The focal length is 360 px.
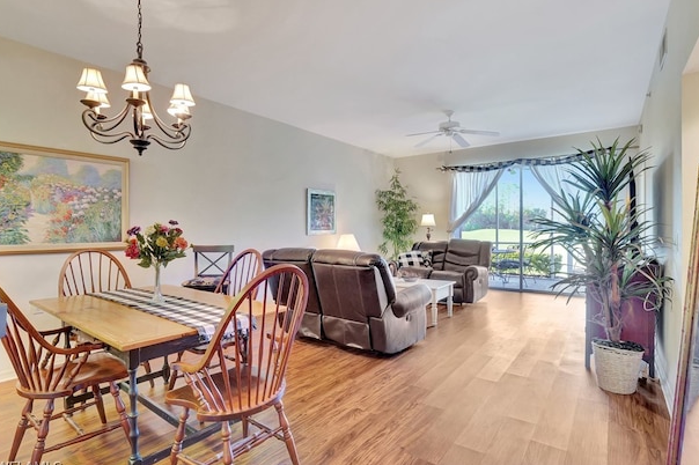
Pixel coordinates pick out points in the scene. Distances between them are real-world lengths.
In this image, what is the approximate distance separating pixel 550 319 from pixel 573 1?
11.7ft

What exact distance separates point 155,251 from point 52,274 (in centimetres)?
191

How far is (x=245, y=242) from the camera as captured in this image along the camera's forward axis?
4884 mm

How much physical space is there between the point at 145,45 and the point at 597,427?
4.40 metres

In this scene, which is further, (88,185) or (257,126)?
(257,126)

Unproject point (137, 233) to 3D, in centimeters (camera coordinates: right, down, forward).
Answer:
(-124, 0, 212)

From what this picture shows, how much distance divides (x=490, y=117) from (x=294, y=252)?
3538mm

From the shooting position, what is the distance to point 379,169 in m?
7.69

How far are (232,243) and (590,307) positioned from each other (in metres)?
3.97

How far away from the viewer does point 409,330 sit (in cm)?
350

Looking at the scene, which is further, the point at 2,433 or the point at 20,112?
the point at 20,112

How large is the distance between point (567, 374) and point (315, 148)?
4.66 meters

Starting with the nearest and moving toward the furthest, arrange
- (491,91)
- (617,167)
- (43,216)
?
(617,167) → (43,216) → (491,91)

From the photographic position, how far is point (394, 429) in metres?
2.19

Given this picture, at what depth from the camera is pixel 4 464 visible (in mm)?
1881

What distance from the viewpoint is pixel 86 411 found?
244cm

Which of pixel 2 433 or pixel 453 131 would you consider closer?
pixel 2 433

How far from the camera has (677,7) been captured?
91.8 inches

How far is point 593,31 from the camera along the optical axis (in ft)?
9.59

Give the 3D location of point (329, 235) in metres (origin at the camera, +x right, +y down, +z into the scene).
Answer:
(-0.35, 0.05, 6.33)

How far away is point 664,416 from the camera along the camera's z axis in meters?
2.29

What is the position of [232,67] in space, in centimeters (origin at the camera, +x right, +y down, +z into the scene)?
(-115, -161, 356)

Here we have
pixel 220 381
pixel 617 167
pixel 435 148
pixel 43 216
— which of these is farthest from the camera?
pixel 435 148
